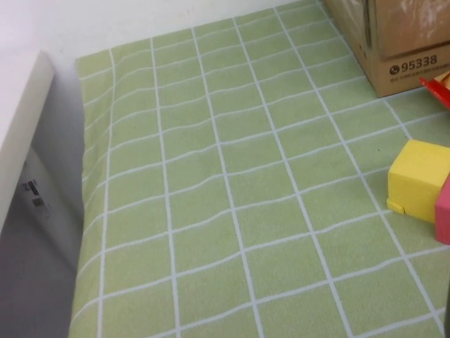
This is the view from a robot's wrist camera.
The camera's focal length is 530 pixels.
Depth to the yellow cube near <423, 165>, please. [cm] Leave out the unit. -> 33.6
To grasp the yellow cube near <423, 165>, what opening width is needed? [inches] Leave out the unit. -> 1.3
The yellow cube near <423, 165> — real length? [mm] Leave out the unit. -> 48
